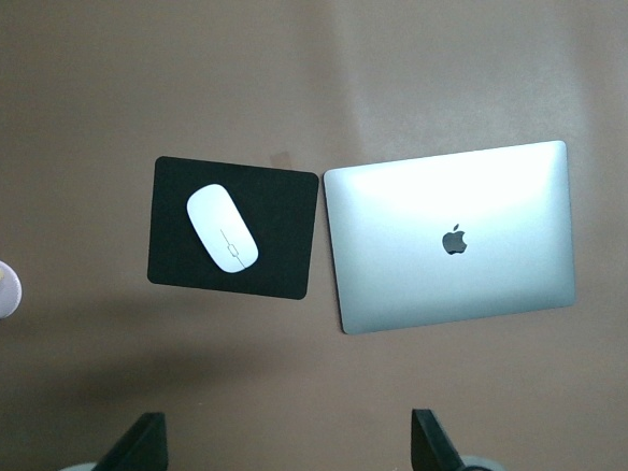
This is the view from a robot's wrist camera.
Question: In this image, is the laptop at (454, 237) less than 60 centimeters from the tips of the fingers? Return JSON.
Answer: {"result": true}

